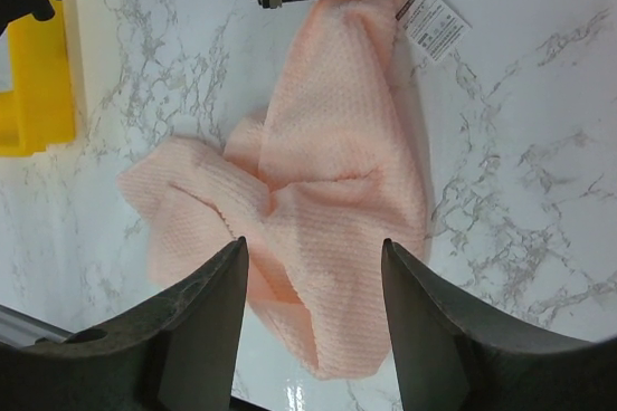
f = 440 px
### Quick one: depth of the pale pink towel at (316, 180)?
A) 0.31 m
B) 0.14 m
A

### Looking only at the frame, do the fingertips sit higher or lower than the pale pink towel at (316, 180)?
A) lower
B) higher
A

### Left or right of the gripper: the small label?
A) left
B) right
B

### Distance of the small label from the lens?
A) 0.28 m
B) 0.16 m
A

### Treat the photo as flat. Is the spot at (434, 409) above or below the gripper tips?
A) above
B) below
B

